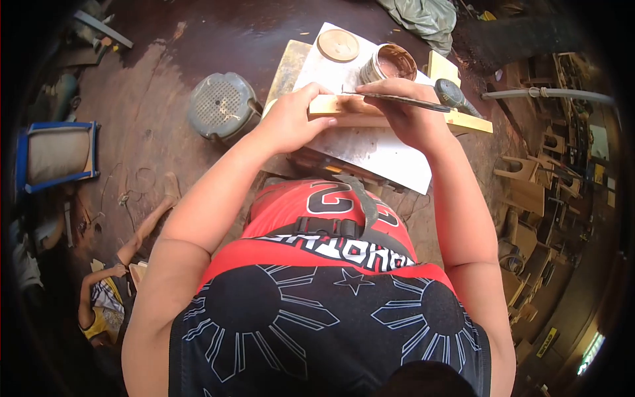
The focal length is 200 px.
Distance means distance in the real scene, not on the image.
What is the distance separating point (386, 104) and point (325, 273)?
0.721 feet

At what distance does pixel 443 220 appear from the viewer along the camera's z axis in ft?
0.93

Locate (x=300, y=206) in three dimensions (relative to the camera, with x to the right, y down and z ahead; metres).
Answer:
(-0.028, 0.000, 0.290)

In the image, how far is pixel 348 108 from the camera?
12.46 inches

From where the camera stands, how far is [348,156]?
524mm

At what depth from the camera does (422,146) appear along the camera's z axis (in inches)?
9.68

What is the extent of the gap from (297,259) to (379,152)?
44.3 cm

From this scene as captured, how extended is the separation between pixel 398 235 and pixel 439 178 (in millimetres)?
105

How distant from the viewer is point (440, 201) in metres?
0.28

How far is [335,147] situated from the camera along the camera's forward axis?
51.2 cm

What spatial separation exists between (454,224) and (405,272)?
13.1 cm

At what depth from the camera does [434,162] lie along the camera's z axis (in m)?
0.25

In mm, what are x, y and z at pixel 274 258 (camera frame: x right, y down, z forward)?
(-43, 49, 184)

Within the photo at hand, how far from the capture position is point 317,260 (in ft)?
0.66

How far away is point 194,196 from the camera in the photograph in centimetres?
26.5

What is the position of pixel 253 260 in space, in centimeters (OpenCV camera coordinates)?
(-6.2, 5.0, 17.7)
